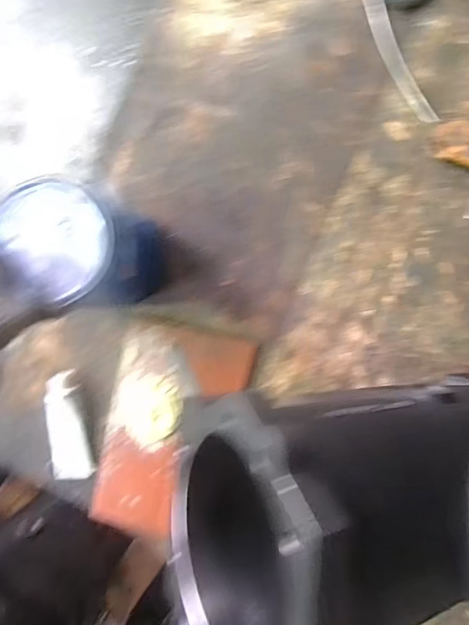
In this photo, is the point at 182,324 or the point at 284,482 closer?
the point at 284,482

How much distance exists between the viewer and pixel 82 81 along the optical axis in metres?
1.197

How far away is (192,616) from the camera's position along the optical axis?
337mm

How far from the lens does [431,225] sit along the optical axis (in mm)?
574

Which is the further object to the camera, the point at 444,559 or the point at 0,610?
the point at 0,610

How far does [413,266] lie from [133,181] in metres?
0.410

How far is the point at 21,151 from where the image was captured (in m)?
1.255

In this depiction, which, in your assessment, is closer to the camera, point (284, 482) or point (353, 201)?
point (284, 482)

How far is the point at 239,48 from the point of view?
2.041 feet

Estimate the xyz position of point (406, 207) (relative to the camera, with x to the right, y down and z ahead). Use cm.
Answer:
(23.4, -14.3, 58.2)

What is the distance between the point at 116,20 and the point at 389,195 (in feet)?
3.312

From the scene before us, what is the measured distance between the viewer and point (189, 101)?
64.1 centimetres

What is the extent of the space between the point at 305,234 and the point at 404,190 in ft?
0.483

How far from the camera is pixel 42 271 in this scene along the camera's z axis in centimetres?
53.0

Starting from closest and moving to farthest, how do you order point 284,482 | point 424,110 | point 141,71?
1. point 284,482
2. point 424,110
3. point 141,71

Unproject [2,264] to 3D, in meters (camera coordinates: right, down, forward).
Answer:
(-0.256, -0.056, 0.524)

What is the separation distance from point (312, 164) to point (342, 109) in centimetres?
8.8

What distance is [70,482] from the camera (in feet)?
2.309

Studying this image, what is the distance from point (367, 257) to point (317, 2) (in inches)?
14.33

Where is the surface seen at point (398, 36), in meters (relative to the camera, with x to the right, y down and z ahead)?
(0.224, -0.379, 0.575)

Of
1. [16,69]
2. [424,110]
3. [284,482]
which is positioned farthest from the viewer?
[16,69]

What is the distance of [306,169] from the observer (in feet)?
1.999

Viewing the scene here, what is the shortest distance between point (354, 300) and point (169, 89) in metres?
0.403
